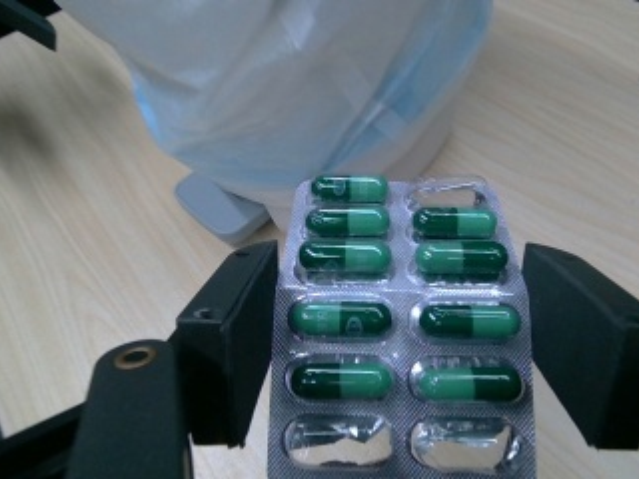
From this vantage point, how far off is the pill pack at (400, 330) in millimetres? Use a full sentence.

Along the camera's viewing axis, the pill pack at (400, 330) is 82 millimetres out.

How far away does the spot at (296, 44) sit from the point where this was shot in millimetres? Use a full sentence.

The range from the camera to the spot at (296, 44) is 159 millimetres.

